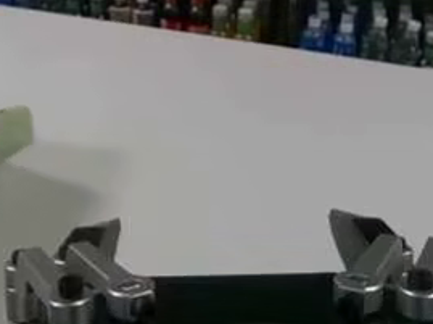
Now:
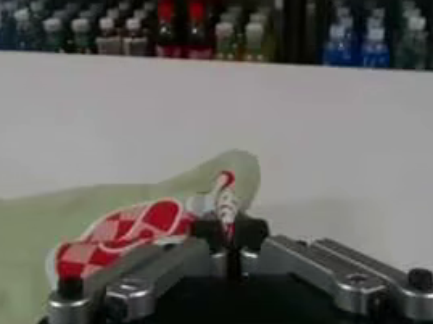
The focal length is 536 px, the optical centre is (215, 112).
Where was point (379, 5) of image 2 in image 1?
[352, 3]
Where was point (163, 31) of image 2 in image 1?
[168, 6]
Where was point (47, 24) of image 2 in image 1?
out of view
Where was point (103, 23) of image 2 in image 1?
out of view
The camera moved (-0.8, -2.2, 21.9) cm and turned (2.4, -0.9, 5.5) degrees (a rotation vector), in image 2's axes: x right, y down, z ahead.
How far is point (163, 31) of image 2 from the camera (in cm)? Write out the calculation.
In image 1: (168, 6)
Lens distortion: small
With the camera's turn undone = (168, 6) rotated by (-2.4, 0.9, -5.5) degrees = (168, 34)
Shift in x = 168 - 163 = 5 px, too small to triangulate
Estimated depth ~ 123.0 cm
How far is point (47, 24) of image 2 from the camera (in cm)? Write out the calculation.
In image 1: out of view, so can't triangulate
Estimated depth ~ 129.4 cm
